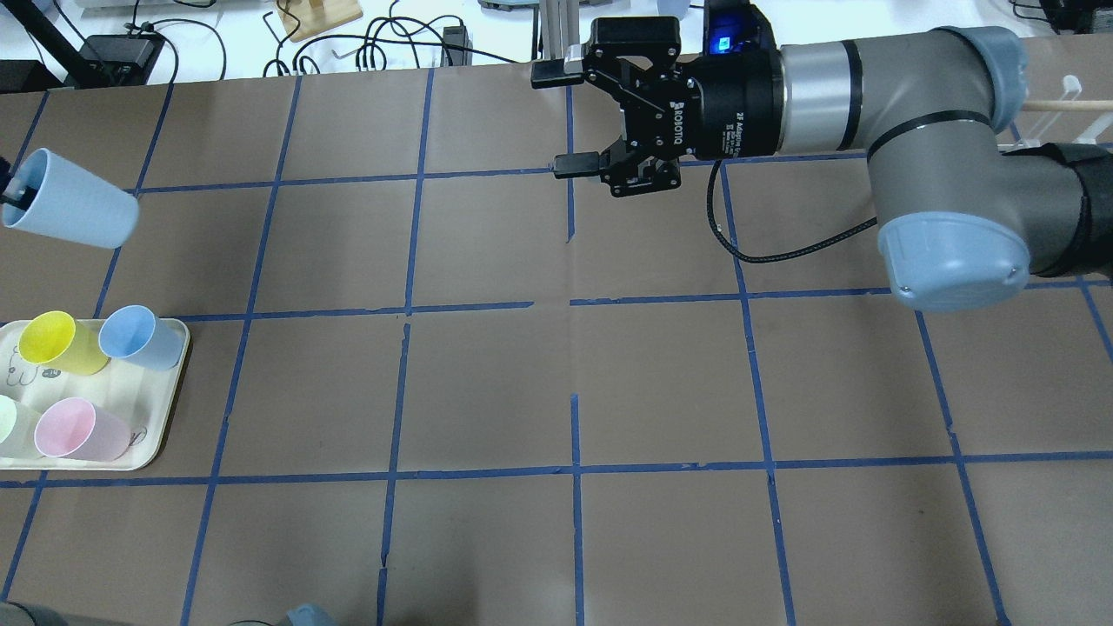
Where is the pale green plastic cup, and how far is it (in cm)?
(21, 442), 77.5 cm
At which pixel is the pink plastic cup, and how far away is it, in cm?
(67, 427), 80.1 cm
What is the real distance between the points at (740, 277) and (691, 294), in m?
0.079
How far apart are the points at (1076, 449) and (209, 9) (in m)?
1.711
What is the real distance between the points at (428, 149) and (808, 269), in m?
0.630
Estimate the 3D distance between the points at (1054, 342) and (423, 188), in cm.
93.7
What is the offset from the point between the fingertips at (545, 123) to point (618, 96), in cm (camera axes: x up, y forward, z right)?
0.5, -4.7, 5.2
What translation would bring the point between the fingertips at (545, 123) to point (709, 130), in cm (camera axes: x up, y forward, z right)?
-2.0, -4.8, 11.6
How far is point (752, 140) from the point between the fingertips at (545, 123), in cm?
15.6
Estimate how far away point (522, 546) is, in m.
0.749
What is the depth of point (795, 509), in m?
0.750
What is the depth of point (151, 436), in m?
0.824
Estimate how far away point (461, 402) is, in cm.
83.1
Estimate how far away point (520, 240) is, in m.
0.935
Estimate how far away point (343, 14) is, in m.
1.264
